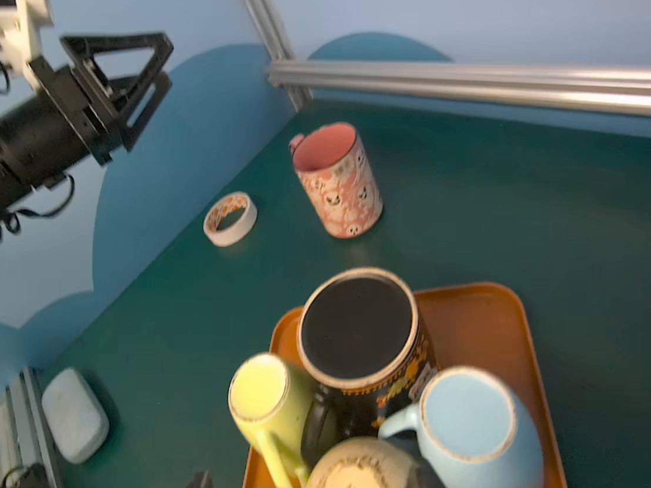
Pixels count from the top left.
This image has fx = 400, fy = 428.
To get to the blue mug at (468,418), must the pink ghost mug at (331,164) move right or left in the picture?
Right.
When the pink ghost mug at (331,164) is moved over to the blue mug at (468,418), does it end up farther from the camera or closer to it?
Closer.
